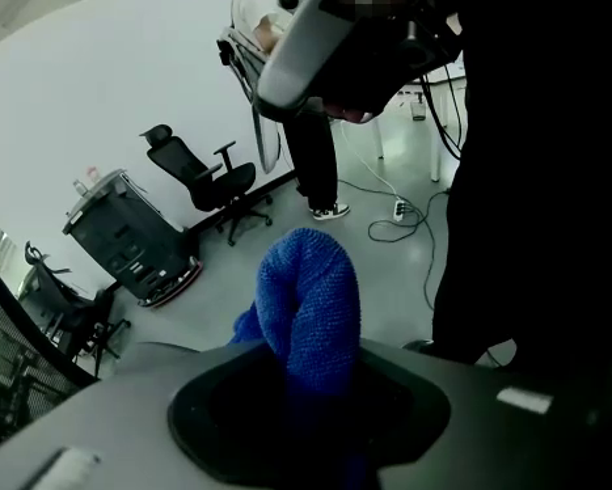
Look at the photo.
<question>The blue cloth at pixel (x=309, y=295) — depth?
a. 0.04 m
b. 0.06 m
c. 0.09 m</question>
<answer>c. 0.09 m</answer>
<question>Let me know the depth of the surface at (x=152, y=232).
a. 6.09 m
b. 1.26 m
c. 2.77 m
d. 0.57 m</question>
<answer>b. 1.26 m</answer>
<question>The surface at (x=235, y=102) vs the surface at (x=409, y=284): how much deeper into the scene is the first?
a. 1.07 m
b. 0.31 m
c. 1.97 m
d. 0.58 m</question>
<answer>d. 0.58 m</answer>
<question>Depth reading at the surface at (x=371, y=333)?
a. 0.40 m
b. 1.91 m
c. 0.88 m</question>
<answer>c. 0.88 m</answer>
<question>Measure how much further back the surface at (x=396, y=113) is relative to the surface at (x=329, y=220).
a. 1.13 m
b. 1.76 m</question>
<answer>a. 1.13 m</answer>
